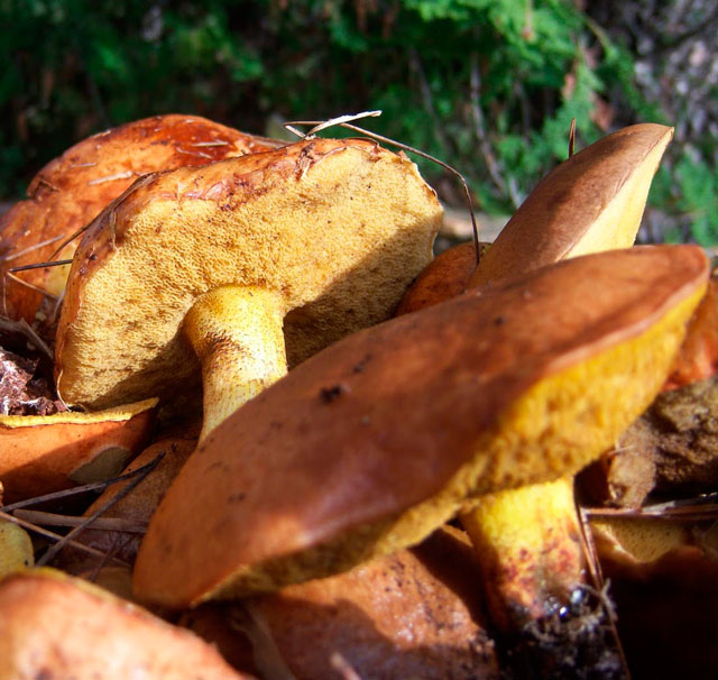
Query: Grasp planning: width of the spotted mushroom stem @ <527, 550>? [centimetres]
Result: 1.8 cm
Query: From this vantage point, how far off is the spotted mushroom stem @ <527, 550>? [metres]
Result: 0.179 m
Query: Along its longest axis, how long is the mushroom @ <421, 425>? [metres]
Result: 0.095 m
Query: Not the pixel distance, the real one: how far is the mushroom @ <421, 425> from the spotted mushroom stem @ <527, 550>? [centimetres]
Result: 3.9 cm
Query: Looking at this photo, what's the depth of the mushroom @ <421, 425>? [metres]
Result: 0.154 m
